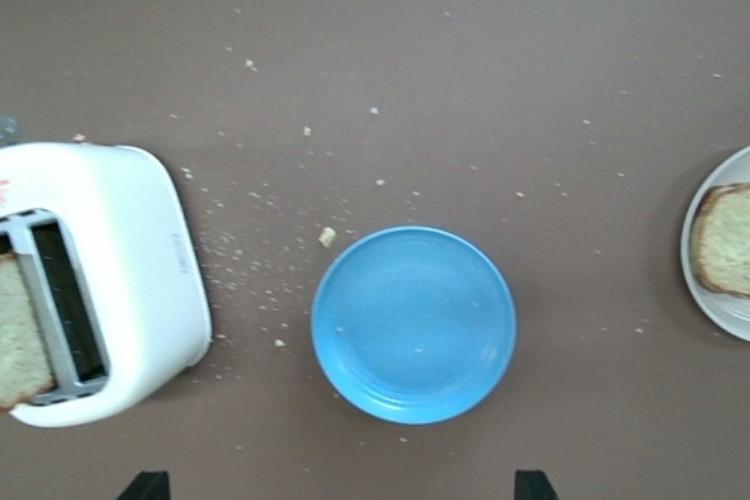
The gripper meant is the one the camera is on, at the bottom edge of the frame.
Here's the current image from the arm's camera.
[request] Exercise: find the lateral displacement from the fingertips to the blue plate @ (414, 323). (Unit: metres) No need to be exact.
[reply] Around 0.04 metres right.
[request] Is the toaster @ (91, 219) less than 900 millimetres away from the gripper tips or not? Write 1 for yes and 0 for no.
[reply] 1
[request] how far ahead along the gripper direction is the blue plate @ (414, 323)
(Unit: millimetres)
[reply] Something like 422 millimetres.
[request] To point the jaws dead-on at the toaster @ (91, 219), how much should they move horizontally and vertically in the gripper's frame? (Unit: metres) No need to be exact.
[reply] The gripper should go 0.21 metres left and 0.07 metres up.
